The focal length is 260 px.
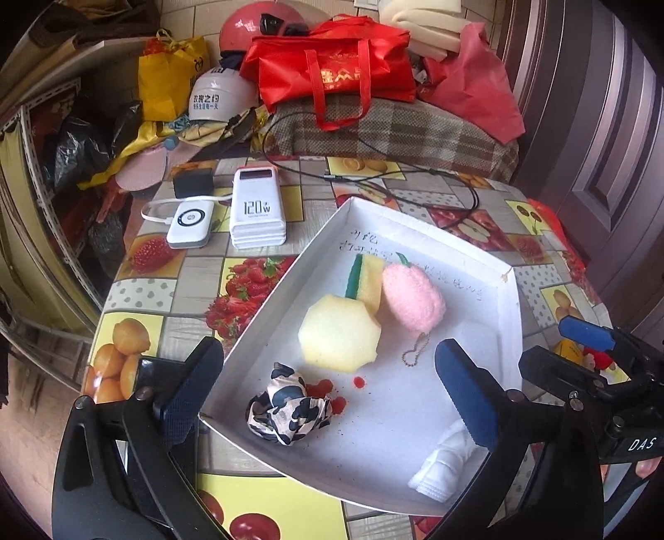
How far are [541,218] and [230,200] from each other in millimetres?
700

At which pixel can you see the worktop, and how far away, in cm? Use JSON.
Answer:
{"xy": [174, 266], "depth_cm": 27.0}

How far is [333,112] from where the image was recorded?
0.498 metres

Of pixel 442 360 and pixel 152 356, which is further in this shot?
pixel 152 356

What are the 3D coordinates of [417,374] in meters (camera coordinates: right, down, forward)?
(0.083, 0.096, 0.216)

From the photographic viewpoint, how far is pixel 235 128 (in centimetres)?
55.6

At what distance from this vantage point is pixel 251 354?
0.202 m

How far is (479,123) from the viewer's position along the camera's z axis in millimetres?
506

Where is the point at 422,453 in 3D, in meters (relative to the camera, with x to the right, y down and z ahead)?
(0.080, 0.155, 0.166)

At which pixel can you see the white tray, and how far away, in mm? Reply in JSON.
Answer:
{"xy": [513, 299], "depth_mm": 253}

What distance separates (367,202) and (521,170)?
0.688 meters

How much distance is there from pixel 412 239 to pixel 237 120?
1.815 ft

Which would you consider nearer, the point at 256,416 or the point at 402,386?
the point at 256,416

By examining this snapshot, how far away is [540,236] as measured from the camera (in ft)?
1.366

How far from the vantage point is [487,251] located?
355 millimetres

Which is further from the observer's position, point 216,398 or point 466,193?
point 466,193

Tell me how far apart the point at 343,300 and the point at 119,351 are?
23.4 cm

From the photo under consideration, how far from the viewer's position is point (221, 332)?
229 mm

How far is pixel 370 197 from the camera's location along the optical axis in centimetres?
40.9
